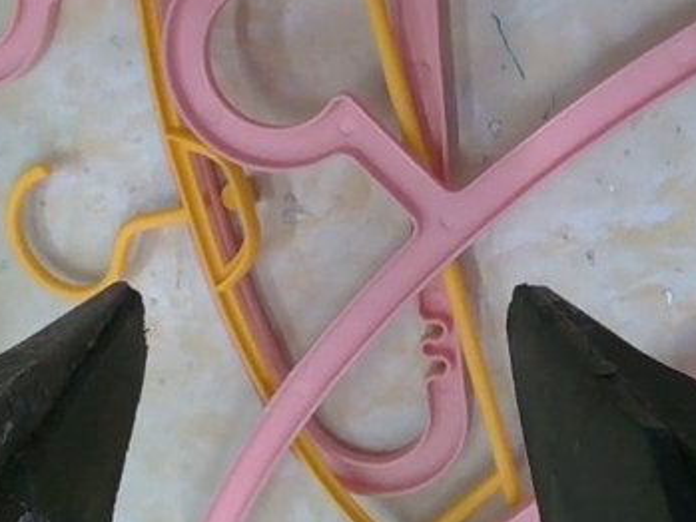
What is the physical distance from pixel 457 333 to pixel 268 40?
0.128 m

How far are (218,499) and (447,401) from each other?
0.320 ft

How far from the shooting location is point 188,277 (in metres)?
0.351

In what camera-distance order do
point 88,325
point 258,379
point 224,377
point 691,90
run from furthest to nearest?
point 224,377
point 258,379
point 691,90
point 88,325

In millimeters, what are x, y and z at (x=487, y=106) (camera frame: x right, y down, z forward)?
(48, -54, 296)

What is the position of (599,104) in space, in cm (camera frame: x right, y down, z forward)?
(8.0, -5.0, 27.1)

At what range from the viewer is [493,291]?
31.8 centimetres

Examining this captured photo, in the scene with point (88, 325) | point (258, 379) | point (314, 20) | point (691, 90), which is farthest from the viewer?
point (258, 379)

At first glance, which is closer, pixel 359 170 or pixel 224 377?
pixel 359 170

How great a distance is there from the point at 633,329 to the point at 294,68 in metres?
0.153

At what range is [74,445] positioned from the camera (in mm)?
112

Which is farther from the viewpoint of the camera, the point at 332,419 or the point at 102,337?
the point at 332,419

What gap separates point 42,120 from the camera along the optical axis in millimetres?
346

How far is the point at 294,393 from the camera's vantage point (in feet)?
1.051

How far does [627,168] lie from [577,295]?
0.163ft

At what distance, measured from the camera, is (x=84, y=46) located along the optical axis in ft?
1.082

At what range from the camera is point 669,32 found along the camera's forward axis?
273 mm

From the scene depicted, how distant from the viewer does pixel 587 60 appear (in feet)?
0.926

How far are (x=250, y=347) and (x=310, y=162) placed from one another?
0.273 feet

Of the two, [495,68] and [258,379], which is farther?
[258,379]

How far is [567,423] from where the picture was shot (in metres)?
0.116

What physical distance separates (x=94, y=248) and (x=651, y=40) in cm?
23.0

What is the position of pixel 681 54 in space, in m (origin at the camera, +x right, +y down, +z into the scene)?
(0.103, -0.064, 0.261)
